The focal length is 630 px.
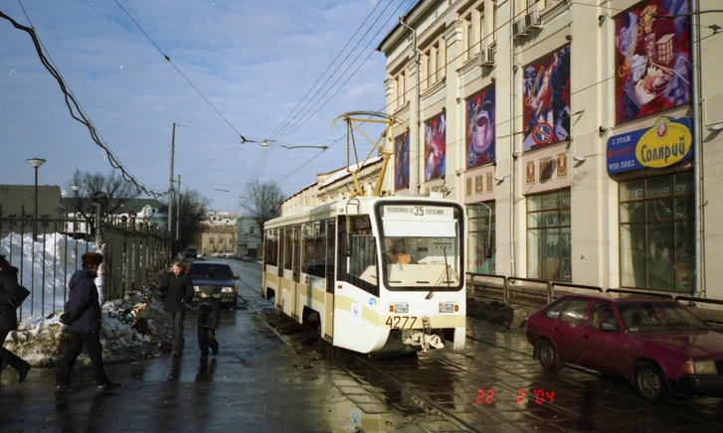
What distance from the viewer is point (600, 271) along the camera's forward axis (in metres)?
18.1

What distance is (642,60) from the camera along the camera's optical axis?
1667cm

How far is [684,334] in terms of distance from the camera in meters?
8.98

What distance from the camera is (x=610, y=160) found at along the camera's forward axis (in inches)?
697

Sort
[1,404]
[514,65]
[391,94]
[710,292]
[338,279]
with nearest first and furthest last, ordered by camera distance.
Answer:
[1,404] < [338,279] < [710,292] < [514,65] < [391,94]

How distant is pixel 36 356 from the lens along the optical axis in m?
10.4

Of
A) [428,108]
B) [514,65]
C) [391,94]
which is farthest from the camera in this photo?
[391,94]

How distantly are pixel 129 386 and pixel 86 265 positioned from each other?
1.83 meters

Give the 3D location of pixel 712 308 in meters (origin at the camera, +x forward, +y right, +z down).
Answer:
(13.70, 7.60, 1.99)

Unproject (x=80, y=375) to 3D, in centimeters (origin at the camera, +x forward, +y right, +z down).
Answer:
(974, -434, 246)

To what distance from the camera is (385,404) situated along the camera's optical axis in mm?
8359

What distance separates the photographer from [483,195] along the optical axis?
25.3 meters

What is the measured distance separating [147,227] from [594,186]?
1608 cm

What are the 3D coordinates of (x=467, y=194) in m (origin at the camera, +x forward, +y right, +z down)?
(26.73, 4.50, -0.95)

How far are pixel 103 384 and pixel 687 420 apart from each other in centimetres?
752

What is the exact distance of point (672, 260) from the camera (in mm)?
16078

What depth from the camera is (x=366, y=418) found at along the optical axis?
7566mm

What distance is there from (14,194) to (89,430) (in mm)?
65695

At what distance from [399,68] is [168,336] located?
25155 millimetres

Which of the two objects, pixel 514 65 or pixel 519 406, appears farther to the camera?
pixel 514 65

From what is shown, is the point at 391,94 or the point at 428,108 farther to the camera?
the point at 391,94

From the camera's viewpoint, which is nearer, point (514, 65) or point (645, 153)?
point (645, 153)

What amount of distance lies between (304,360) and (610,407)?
5497 millimetres
